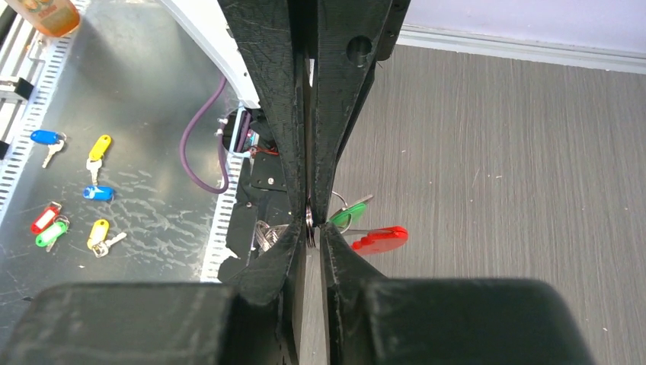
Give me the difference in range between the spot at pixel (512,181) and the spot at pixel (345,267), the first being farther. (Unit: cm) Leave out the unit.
46.4
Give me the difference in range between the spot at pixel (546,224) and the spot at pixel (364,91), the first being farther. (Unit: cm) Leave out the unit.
42.0
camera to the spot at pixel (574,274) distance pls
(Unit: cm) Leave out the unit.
51.3
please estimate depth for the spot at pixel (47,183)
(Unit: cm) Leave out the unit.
54.0
